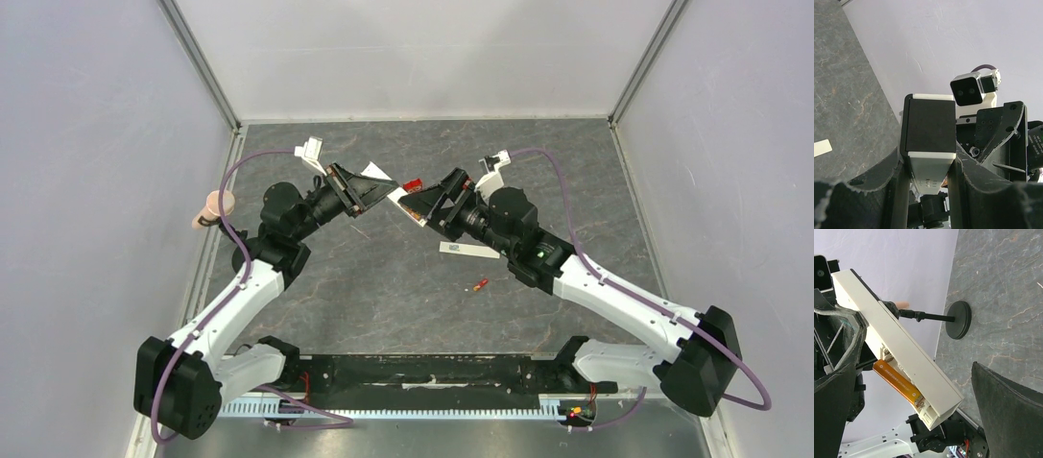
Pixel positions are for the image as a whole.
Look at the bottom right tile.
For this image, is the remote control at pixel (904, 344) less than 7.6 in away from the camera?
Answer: yes
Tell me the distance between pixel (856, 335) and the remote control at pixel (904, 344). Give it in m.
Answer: 0.04 m
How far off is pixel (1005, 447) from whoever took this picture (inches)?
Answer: 4 in
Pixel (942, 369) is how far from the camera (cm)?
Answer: 69 cm
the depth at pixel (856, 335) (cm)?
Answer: 16 cm
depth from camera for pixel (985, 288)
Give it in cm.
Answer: 54 cm
